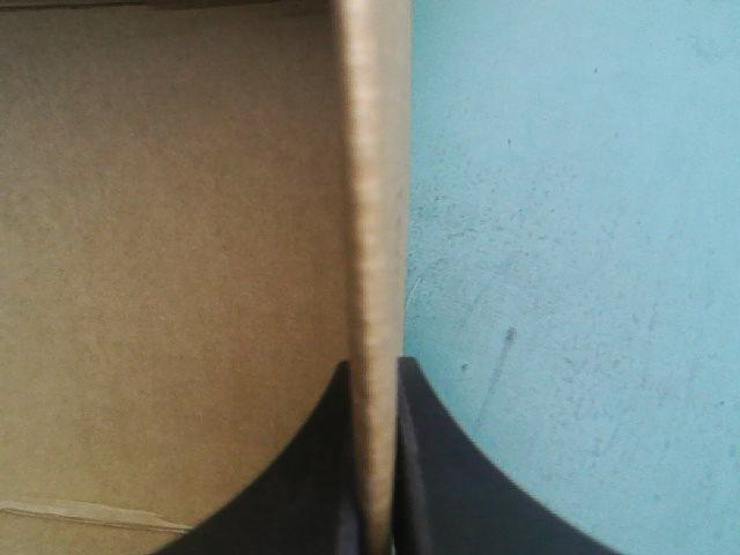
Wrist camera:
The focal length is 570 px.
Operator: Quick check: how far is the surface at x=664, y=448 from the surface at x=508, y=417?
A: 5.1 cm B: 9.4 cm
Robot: B
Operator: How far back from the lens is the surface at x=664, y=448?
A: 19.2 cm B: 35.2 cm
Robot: B
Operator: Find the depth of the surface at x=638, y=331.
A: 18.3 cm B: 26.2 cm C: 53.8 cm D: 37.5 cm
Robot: D
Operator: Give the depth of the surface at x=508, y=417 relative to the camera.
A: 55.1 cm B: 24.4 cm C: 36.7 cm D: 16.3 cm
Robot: C
